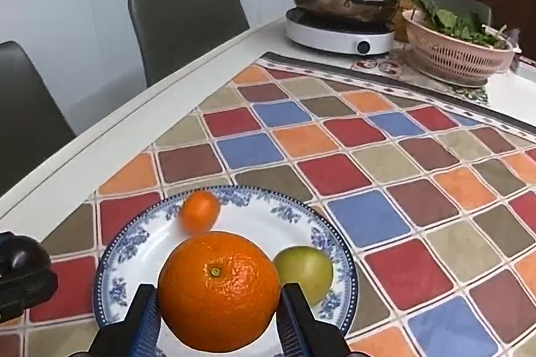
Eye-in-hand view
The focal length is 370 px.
Operator: How much is the width of the large orange @ <217, 286>?
Robot: approx. 3.7 cm
Operator: I need to know which of the large orange @ <217, 286> and the green fruit @ <302, 264> is farther from the camera.
Robot: the green fruit
